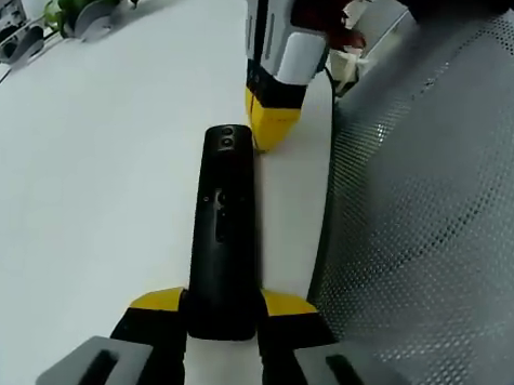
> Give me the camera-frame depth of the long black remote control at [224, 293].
Its depth is about 9.9 cm.
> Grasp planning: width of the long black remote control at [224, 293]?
3.6 cm
